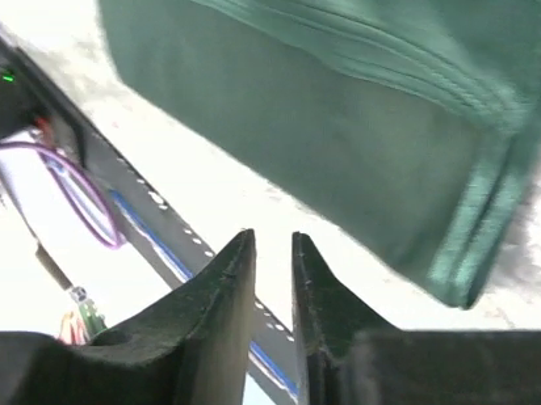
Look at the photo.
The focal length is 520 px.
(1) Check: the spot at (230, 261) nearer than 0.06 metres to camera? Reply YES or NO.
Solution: NO.
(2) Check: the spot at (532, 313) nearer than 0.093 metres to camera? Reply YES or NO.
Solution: NO.
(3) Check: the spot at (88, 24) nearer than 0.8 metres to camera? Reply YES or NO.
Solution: YES.
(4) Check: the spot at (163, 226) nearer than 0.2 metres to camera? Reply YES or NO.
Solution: NO.
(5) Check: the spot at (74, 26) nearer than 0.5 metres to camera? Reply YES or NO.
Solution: YES.
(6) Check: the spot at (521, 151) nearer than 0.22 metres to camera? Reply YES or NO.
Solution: YES.
